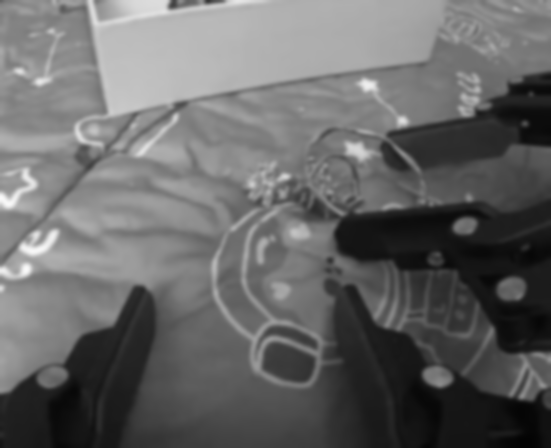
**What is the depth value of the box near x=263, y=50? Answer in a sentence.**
The estimated depth of the box near x=263, y=50 from the camera is 0.188 meters.

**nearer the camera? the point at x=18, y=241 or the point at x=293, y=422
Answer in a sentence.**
Looking at the point at x=18, y=241 and the point at x=293, y=422, what sits nearer the lens is the point at x=293, y=422.

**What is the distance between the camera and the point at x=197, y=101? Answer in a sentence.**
The z-distance from the camera to the point at x=197, y=101 is 0.193 meters.

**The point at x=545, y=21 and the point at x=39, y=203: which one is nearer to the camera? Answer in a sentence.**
In the comparison between the point at x=545, y=21 and the point at x=39, y=203, the closer to the camera is the point at x=39, y=203.

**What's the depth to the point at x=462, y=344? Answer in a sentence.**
As far as I can tell, the point at x=462, y=344 is 0.126 meters from the camera.

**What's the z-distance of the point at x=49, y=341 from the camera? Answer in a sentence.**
Measured from the camera, the point at x=49, y=341 is 0.108 meters away.

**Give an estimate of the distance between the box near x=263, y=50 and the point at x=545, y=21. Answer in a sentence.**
The vector from the box near x=263, y=50 to the point at x=545, y=21 has a length of 0.342 meters.

